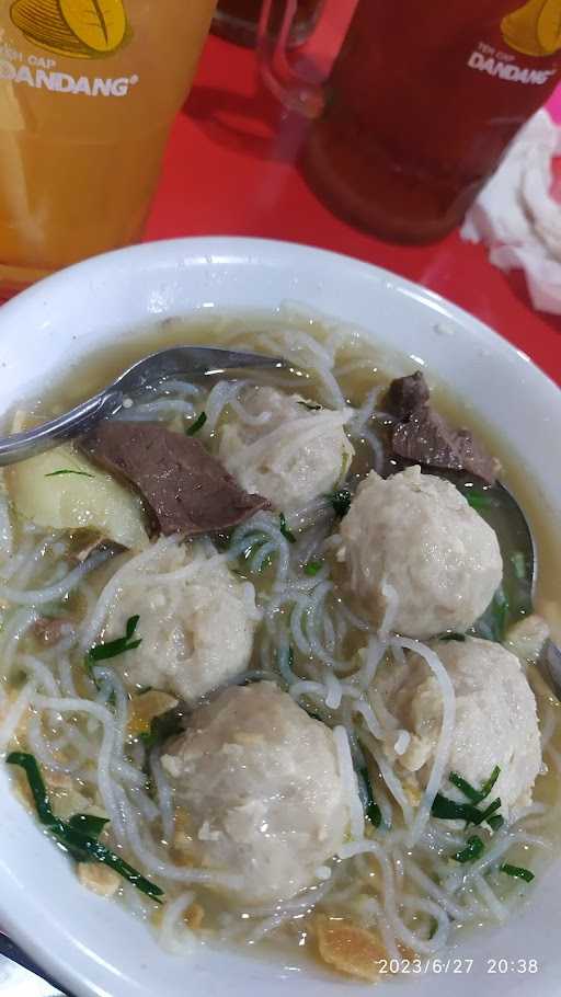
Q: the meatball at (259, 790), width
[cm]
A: The real width of the meatball at (259, 790) is roughly 4 cm.
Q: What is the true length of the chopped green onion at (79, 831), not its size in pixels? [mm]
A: The maximum extent of the chopped green onion at (79, 831) is roughly 41 mm.
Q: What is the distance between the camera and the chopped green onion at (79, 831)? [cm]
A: From the lens, the chopped green onion at (79, 831) is about 24 cm away.
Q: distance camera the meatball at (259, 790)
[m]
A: The meatball at (259, 790) sits 0.24 m from the camera.
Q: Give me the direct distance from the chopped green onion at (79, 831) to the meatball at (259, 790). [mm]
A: distance from the chopped green onion at (79, 831) to the meatball at (259, 790) is roughly 36 mm
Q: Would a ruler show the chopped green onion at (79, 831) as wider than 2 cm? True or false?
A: false
